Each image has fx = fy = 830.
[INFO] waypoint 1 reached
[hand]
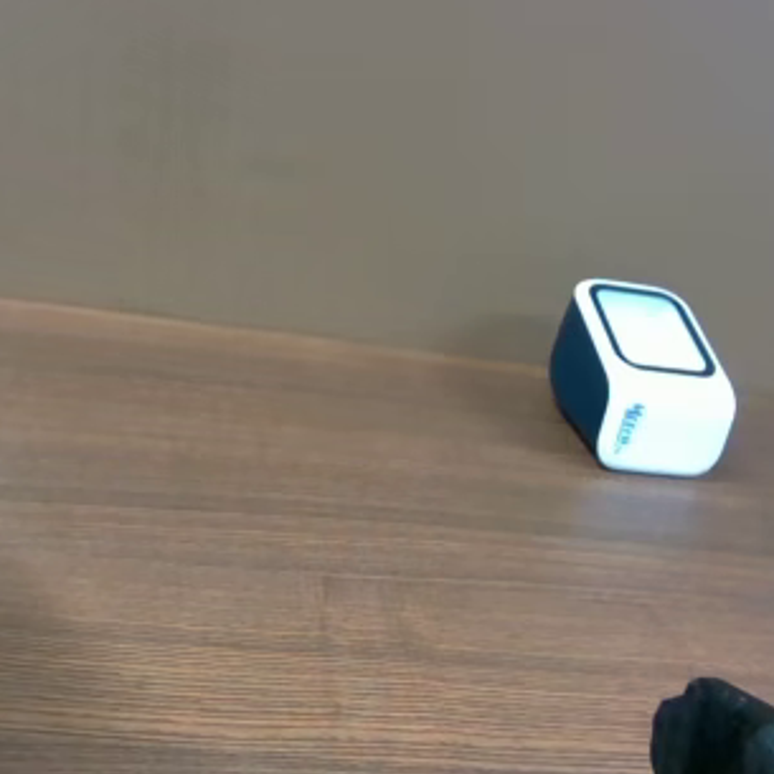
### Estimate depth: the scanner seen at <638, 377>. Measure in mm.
514mm

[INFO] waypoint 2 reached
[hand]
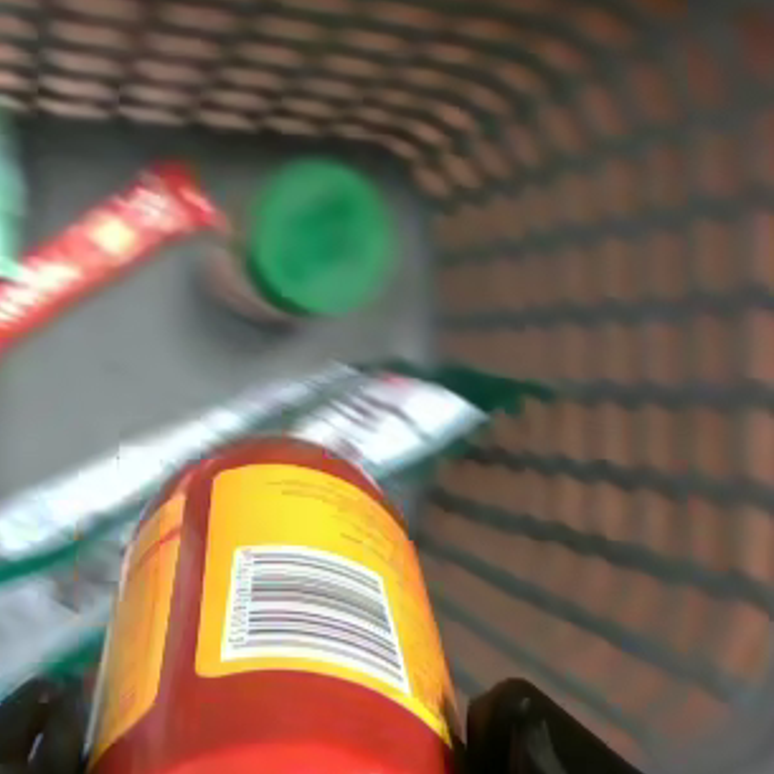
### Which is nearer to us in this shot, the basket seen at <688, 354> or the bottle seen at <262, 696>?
The bottle

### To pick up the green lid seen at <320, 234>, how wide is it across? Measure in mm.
68mm

